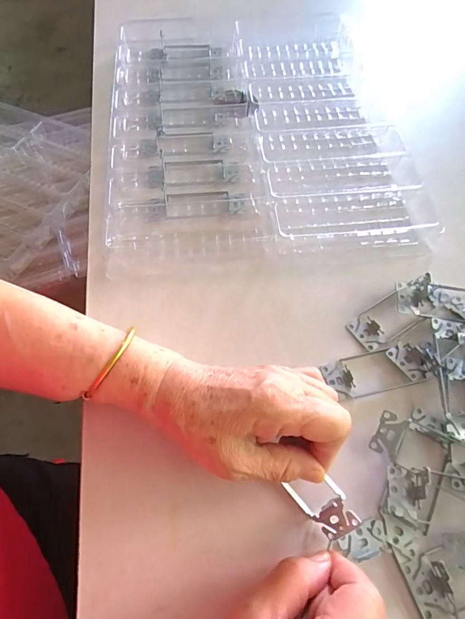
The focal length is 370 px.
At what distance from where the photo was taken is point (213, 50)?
0.552 m

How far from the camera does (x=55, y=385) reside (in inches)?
10.80

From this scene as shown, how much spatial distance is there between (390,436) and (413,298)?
0.434 ft

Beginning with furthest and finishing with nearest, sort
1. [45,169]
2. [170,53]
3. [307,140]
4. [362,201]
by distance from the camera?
1. [45,169]
2. [170,53]
3. [307,140]
4. [362,201]

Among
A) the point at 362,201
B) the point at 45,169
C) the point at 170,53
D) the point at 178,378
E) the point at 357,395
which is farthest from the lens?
the point at 45,169

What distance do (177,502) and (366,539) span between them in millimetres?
139

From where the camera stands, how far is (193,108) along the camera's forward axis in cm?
49.0

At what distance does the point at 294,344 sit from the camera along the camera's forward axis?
13.56 inches

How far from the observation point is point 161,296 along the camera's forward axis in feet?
1.194

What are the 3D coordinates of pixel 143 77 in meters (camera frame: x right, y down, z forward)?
(-0.123, -0.320, 0.514)

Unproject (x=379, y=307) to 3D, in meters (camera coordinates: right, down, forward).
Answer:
(0.140, -0.002, 0.356)

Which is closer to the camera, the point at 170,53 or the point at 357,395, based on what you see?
the point at 357,395

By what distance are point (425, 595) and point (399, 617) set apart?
0.023m

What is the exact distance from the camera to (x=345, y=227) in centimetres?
40.6

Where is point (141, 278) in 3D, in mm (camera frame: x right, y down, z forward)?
(-91, -31, 374)

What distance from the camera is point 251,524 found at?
10.73 inches

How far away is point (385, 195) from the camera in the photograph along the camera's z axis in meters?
0.419

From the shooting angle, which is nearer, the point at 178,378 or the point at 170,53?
the point at 178,378

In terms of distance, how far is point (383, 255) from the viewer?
389mm

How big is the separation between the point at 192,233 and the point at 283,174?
0.130 m

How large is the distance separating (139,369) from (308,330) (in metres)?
0.163

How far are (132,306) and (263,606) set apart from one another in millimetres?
252

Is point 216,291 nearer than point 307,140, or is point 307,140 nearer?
point 216,291
